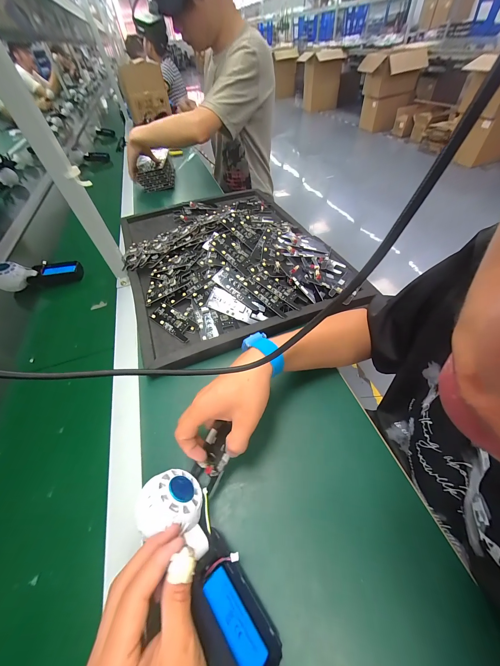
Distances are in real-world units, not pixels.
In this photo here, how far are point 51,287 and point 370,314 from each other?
2.256ft

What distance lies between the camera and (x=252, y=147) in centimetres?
82.8

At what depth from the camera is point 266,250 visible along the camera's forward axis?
0.48 metres

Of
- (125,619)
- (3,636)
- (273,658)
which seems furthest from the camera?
(3,636)

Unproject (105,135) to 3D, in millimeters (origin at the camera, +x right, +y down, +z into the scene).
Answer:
(-842, -1151, 1422)

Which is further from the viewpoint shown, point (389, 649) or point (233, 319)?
point (233, 319)

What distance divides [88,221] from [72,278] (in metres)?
0.18

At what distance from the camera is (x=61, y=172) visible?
1.248 feet

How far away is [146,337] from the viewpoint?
0.41 m

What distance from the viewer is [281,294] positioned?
43.1cm

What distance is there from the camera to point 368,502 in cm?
27.3

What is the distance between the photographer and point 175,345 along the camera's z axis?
40.6 cm

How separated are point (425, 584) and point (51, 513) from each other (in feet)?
1.46

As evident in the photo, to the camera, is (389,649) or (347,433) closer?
(389,649)

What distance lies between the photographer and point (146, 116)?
1.34m

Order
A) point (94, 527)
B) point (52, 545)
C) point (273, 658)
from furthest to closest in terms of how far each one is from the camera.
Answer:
point (94, 527) > point (52, 545) > point (273, 658)

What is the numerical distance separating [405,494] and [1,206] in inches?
65.38

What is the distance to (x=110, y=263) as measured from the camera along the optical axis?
51.1 centimetres

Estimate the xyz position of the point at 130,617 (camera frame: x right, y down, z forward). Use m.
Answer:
(-0.077, 0.185, 0.158)

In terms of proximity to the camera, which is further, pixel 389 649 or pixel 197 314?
pixel 197 314

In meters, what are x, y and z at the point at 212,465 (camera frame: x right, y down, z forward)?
(-0.043, 0.152, 0.279)

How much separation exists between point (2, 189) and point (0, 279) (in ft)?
2.87

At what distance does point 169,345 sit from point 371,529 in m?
0.36
